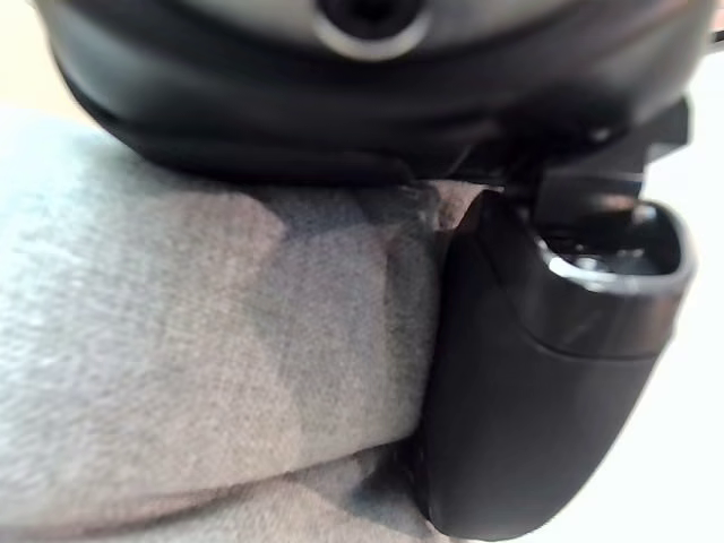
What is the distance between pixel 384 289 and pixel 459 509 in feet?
0.17

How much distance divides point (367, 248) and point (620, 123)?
0.04 metres

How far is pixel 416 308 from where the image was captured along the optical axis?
0.06 m

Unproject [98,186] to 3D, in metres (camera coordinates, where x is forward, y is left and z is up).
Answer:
(0.053, 0.044, 0.017)

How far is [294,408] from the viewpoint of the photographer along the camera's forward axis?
0.06 m

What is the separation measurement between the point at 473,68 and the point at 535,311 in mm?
34

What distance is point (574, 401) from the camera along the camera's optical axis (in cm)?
5.4

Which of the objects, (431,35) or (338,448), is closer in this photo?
(431,35)

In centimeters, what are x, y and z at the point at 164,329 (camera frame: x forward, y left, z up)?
(5.3, 3.3, -0.6)

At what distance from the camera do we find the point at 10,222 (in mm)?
47

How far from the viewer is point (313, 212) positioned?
6.2cm

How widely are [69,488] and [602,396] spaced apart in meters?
0.08

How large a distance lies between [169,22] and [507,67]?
1.53 inches

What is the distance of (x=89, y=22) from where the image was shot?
37mm

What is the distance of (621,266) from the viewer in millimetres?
52

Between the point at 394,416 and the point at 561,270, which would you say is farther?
the point at 394,416

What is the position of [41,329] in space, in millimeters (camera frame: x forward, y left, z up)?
(46, 47, -5)

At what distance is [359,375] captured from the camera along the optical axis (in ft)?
0.20

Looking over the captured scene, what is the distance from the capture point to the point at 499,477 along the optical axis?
0.06 m
